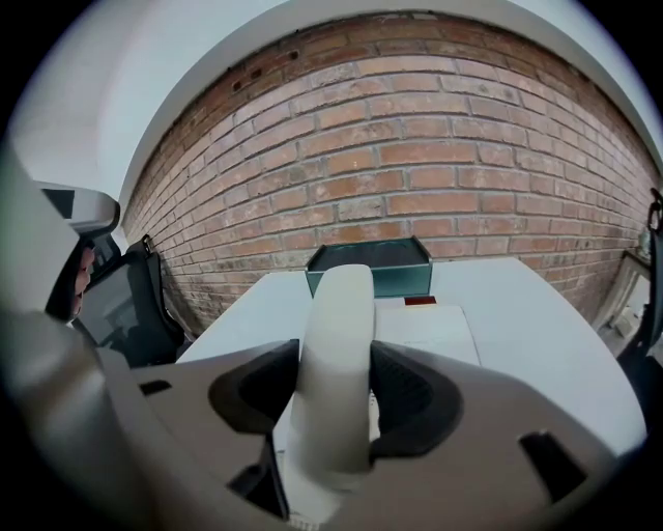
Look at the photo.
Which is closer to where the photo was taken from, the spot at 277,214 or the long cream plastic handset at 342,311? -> the long cream plastic handset at 342,311
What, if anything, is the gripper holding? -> A long off-white plastic object
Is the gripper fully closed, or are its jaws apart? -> Jaws apart, closed around an object
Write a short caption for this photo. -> Wrist view of a white table by a brick wall
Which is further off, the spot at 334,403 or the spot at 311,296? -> the spot at 311,296
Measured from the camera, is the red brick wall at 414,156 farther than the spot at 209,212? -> no
